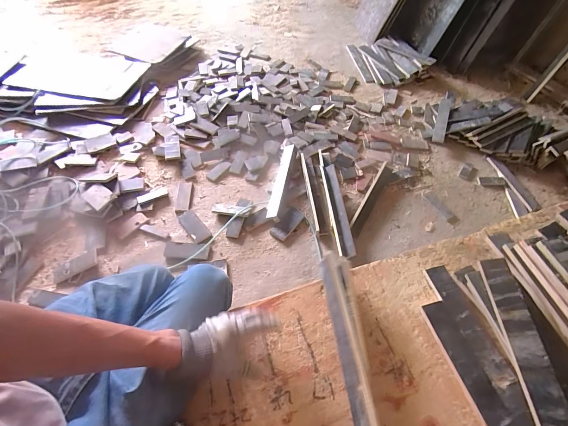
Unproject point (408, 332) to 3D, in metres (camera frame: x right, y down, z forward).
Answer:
(0.241, 0.232, 0.604)

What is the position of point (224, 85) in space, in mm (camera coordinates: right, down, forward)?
(-445, -959, 2347)

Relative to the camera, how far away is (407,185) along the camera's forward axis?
1757 millimetres

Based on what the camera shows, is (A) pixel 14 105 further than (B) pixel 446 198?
Yes

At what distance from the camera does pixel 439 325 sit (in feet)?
1.971

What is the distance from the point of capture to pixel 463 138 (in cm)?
196.4

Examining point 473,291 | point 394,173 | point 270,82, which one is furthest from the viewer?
point 270,82

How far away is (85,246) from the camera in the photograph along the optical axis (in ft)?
4.940

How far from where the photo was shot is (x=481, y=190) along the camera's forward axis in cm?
174.9

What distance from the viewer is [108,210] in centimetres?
163.2

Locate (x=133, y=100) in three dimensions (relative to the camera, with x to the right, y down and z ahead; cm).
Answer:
(-105.6, -78.9, 218.7)

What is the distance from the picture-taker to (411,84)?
2459 mm

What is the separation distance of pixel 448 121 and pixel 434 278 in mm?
1724

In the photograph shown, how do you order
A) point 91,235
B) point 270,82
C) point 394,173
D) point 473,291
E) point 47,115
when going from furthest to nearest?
point 270,82, point 47,115, point 394,173, point 91,235, point 473,291

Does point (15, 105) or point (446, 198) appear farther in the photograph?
point (15, 105)

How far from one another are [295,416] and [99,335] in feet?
1.120

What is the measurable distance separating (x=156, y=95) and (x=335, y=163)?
1423 millimetres

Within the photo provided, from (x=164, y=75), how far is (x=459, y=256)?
260.1cm

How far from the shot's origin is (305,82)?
7.752 feet

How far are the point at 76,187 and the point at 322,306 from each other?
1.703 meters

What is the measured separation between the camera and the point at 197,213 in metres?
1.647

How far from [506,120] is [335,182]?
1.249 metres

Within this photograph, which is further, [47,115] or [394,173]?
[47,115]
